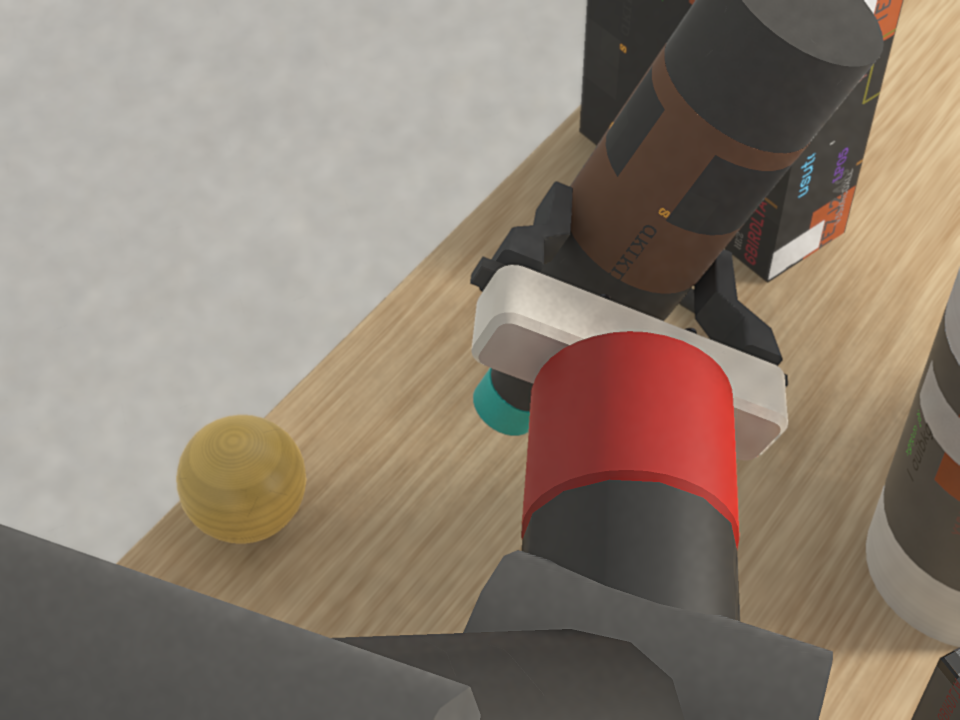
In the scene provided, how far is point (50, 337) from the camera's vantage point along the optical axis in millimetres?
1766

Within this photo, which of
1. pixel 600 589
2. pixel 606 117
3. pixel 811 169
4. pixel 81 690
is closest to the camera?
pixel 81 690

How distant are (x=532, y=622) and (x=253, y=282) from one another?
144.6 centimetres

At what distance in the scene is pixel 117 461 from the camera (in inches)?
65.11

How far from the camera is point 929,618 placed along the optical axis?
0.647 meters

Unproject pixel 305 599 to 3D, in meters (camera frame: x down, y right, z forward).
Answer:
(0.105, -0.076, 0.669)

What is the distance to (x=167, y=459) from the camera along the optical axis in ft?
5.430

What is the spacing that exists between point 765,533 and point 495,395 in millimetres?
147

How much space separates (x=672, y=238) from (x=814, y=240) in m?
0.272

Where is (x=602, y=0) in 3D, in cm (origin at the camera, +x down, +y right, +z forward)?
(-18.3, 6.2, 77.7)

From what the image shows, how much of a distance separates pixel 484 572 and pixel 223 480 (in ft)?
0.401

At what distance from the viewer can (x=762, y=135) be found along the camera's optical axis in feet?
1.650

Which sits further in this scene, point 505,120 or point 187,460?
point 505,120

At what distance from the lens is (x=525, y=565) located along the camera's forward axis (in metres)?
0.429

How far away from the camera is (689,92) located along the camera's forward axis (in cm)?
50.5

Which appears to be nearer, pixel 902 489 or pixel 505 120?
pixel 902 489

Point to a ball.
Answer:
(241,478)

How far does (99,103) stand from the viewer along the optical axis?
2023mm
